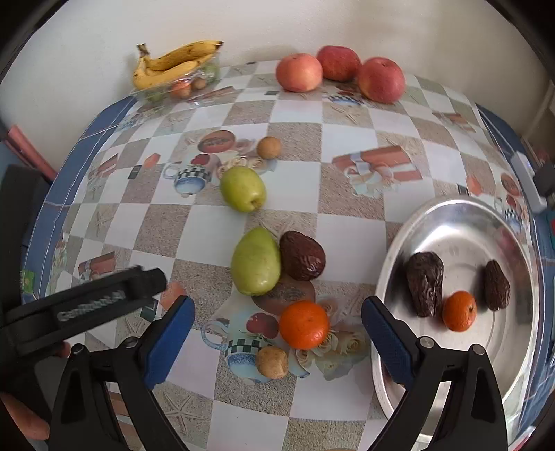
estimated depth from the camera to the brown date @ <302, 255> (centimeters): 15
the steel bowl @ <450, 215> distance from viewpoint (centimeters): 15
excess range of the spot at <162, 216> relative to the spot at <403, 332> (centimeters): 14
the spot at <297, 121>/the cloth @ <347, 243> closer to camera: cloth @ <347, 243>
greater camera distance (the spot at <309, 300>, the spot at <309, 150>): spot at <309, 150>
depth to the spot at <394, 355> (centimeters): 7
